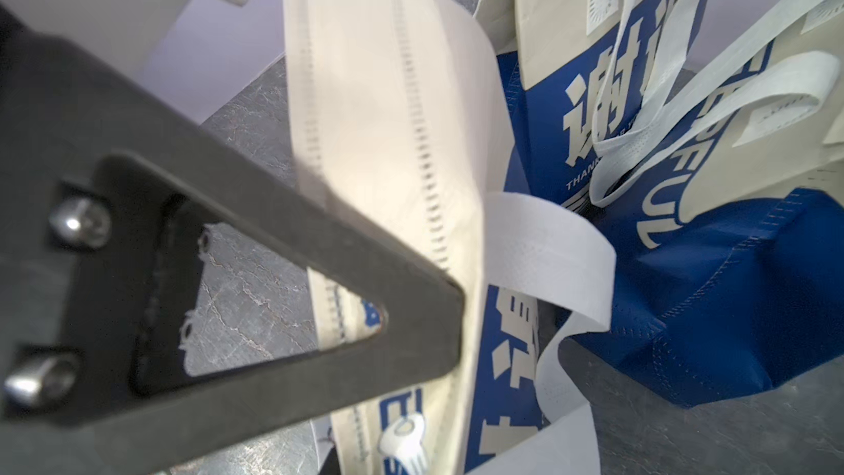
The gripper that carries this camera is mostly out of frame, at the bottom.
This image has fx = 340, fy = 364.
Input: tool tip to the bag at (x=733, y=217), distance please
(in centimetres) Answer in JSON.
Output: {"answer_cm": 21.2}
